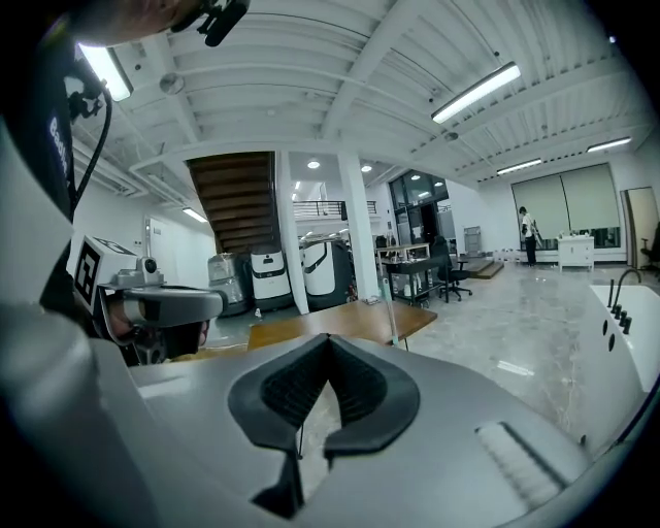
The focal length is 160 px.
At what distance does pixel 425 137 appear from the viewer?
2.07 meters

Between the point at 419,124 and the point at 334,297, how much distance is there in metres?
2.99

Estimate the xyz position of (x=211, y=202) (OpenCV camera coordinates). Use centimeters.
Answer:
(-207.6, -95.3, 227.8)

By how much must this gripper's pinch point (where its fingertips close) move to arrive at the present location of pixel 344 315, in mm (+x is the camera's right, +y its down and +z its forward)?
(107, 336, 891)

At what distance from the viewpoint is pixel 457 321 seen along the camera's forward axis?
171.8cm

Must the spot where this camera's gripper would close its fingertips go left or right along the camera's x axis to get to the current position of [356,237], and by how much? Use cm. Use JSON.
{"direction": "right", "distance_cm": 36.5}

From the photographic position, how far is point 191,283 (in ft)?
10.90

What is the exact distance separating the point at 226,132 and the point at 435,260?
11.573 ft

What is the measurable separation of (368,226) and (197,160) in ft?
8.78

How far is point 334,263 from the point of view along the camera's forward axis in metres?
2.35

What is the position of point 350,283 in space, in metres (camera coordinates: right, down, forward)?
(0.321, 0.417, 2.430)

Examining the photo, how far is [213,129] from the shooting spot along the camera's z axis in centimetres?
135.1

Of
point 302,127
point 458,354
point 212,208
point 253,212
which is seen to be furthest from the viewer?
point 253,212

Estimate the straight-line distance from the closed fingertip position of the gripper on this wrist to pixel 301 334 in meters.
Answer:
0.80

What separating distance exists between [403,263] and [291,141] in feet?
7.39

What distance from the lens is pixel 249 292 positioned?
2724 mm

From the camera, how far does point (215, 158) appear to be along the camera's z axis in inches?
67.92

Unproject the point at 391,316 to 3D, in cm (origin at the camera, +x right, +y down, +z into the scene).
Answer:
(26.6, 25.7, 62.4)

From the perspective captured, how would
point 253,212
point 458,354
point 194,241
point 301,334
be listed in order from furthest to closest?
point 194,241, point 253,212, point 458,354, point 301,334

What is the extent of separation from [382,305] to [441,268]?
2.20 meters

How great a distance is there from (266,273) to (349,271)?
1.34 m

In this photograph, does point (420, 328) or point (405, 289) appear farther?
point (405, 289)

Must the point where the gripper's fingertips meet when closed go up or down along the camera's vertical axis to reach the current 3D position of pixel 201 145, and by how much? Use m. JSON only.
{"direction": "up", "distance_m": 1.385}

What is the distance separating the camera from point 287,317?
215.8 cm

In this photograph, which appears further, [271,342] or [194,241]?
[194,241]

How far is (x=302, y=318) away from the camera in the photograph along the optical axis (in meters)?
1.03
